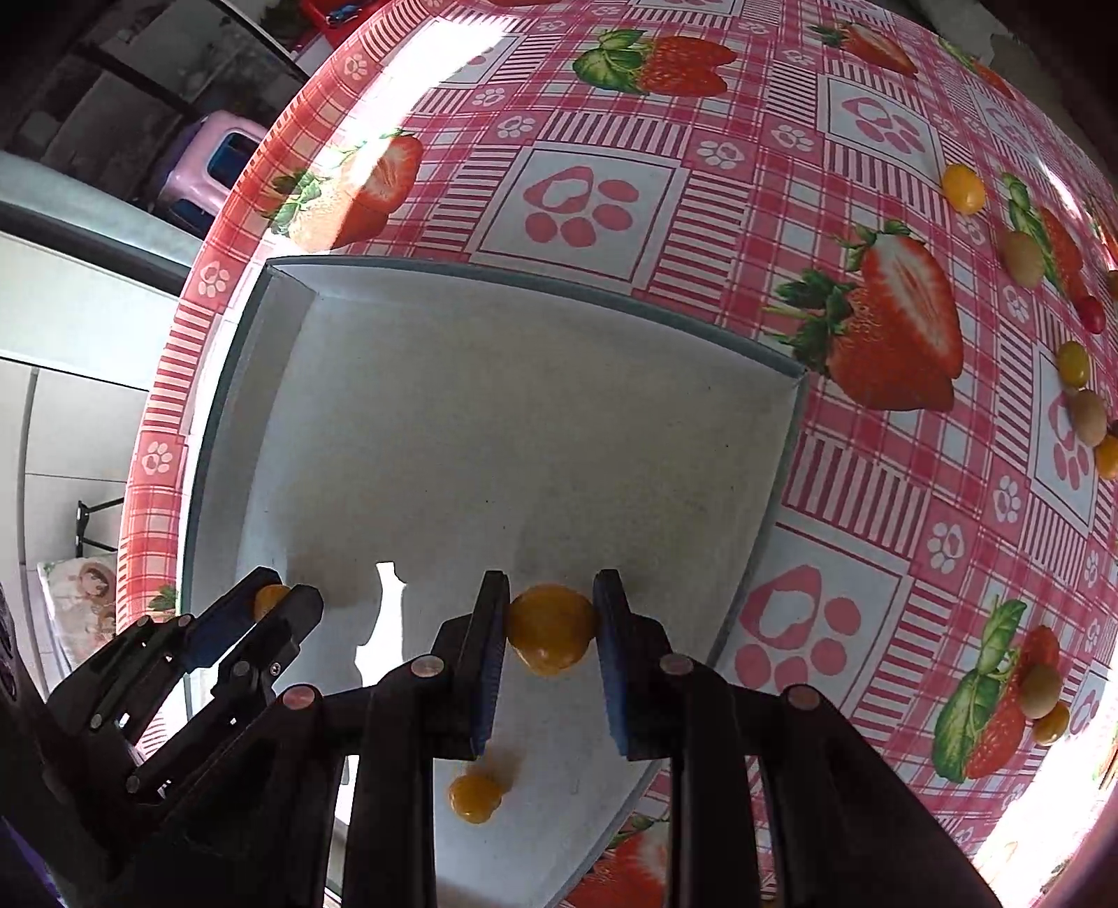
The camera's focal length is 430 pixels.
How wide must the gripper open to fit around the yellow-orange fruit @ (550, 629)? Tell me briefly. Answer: Around 2.5 centimeters across.
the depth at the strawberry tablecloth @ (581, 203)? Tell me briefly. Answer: 14.5 centimeters from the camera.
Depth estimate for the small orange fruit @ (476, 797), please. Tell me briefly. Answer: 12.1 centimeters from the camera.
